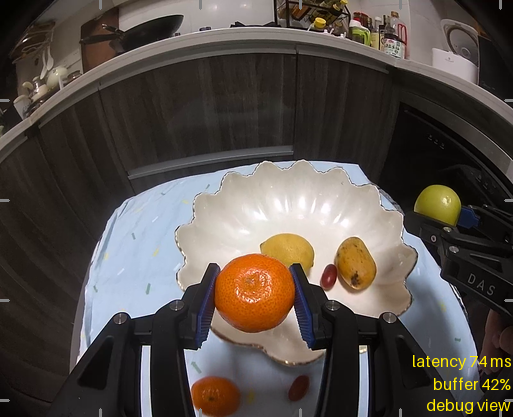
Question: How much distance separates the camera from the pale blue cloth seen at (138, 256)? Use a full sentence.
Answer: The depth of the pale blue cloth seen at (138, 256) is 259 mm.

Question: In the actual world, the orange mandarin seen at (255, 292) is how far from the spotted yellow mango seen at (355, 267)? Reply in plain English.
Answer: Straight-line distance, the orange mandarin seen at (255, 292) to the spotted yellow mango seen at (355, 267): 158 mm.

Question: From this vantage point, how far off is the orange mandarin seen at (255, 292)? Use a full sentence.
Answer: Seen from the camera, the orange mandarin seen at (255, 292) lies at a depth of 88 mm.

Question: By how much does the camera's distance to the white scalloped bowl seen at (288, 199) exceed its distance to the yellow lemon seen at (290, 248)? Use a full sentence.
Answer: Compared with the yellow lemon seen at (290, 248), the white scalloped bowl seen at (288, 199) is farther from the lens by 107 mm.

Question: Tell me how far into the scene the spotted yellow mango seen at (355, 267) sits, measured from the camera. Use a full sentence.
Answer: The camera's distance to the spotted yellow mango seen at (355, 267) comes out to 196 mm.

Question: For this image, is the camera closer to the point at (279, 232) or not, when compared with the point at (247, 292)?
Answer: no

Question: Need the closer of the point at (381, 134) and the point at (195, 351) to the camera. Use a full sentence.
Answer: In the depth comparison of the point at (381, 134) and the point at (195, 351), the closer one is the point at (195, 351).

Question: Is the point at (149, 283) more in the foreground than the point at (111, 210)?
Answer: yes

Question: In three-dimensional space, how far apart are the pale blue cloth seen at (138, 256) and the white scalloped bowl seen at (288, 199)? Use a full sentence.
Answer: The pale blue cloth seen at (138, 256) and the white scalloped bowl seen at (288, 199) sit about 253 mm from each other.

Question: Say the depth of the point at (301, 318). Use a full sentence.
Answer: From where the picture was taken, the point at (301, 318) is about 80 mm away.

